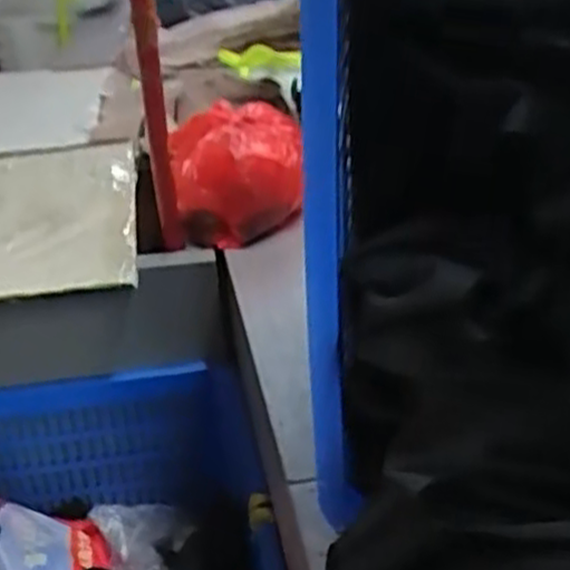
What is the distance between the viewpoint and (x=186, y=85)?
1.256 meters

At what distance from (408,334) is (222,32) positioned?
113.7 cm

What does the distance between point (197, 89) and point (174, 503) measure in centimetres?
59.6

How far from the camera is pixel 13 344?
0.946 metres

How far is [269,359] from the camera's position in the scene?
0.752m

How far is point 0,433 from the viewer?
97.1 centimetres

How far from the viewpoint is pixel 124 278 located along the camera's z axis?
88.4 cm

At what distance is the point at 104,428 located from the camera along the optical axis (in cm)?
97.8

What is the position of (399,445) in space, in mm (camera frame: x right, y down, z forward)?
(51, 71, 370)

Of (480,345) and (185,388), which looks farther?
(185,388)

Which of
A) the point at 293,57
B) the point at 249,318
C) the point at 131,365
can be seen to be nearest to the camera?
the point at 249,318

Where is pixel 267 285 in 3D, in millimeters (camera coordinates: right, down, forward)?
(-18, 0, 829)

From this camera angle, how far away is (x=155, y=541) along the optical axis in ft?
3.471

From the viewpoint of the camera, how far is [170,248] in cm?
94.8

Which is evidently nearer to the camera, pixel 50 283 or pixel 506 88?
pixel 506 88

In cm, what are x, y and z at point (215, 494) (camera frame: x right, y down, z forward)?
(-8.7, 26.2, 103.4)

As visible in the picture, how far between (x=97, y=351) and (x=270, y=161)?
291 millimetres

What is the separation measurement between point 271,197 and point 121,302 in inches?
8.07

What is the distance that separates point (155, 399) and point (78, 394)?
91 millimetres

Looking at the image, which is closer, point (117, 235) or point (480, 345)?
point (480, 345)

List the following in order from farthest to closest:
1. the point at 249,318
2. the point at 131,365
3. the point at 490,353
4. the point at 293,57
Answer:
1. the point at 293,57
2. the point at 131,365
3. the point at 249,318
4. the point at 490,353

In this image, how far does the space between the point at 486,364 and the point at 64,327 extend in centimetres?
61.5

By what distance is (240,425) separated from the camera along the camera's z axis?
3.254 feet
